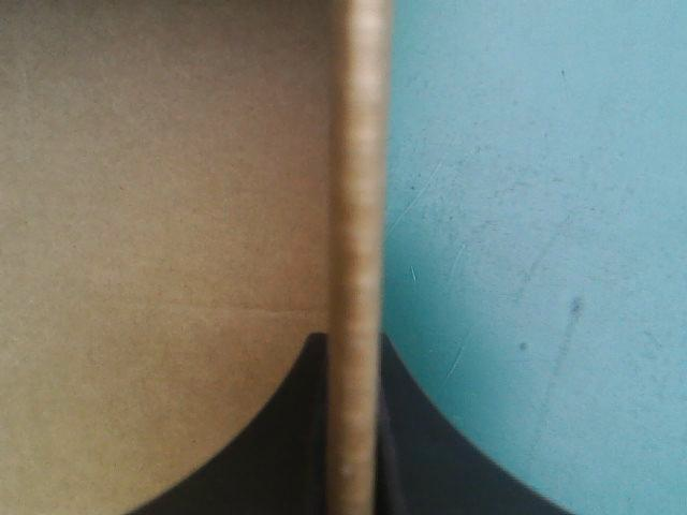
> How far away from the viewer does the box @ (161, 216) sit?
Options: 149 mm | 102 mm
149 mm
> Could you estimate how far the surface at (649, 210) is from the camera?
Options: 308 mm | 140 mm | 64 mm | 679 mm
308 mm
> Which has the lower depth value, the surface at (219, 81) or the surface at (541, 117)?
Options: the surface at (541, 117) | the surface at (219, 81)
the surface at (219, 81)
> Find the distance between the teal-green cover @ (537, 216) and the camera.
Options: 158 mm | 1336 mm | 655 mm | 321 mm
321 mm
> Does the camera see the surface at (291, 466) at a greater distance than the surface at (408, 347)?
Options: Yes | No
No
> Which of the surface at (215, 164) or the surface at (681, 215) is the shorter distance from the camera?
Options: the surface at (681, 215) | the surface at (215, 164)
the surface at (215, 164)
